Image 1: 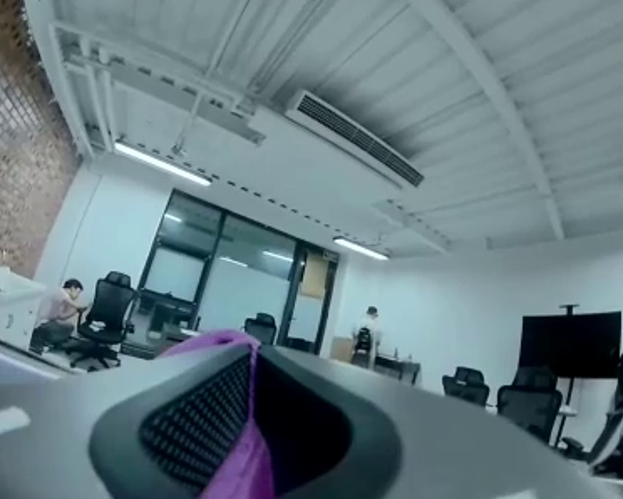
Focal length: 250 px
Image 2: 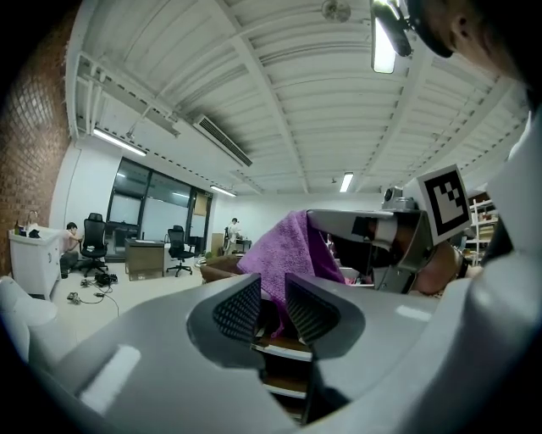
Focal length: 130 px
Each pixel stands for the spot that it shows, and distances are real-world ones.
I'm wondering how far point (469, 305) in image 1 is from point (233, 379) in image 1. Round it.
~14 ft.
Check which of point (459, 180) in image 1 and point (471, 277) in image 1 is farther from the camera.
Point (471, 277) in image 1.
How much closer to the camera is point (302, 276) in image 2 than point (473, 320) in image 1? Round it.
11 ft.
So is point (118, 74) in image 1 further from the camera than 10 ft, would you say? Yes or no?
No.
